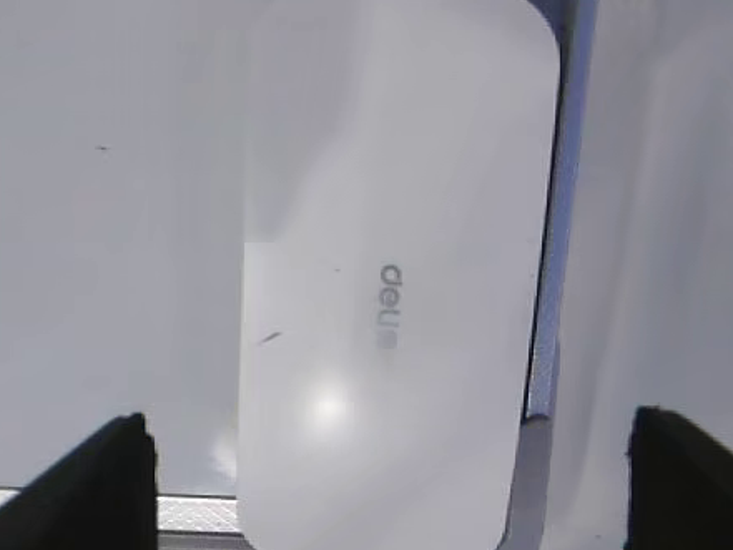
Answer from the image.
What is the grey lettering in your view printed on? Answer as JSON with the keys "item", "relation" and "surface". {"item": "grey lettering", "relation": "on", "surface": "smooth pale object with rounded corners"}
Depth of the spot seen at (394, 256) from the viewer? roughly 17 cm
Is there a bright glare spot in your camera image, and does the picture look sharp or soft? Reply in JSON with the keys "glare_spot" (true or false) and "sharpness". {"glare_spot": true, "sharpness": "soft"}
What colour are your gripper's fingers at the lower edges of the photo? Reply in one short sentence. The gripper's fingers are black.
